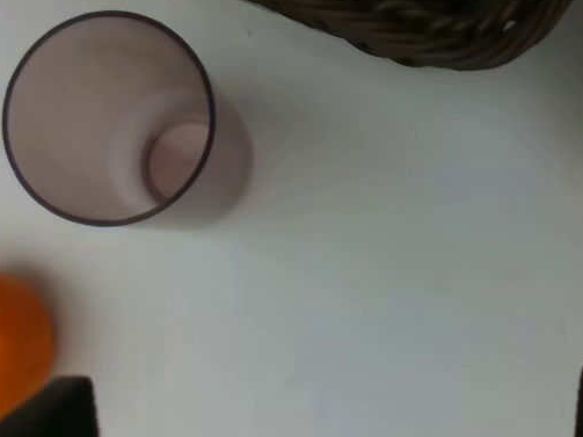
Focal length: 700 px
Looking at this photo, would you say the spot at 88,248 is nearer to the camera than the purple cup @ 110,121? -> No.
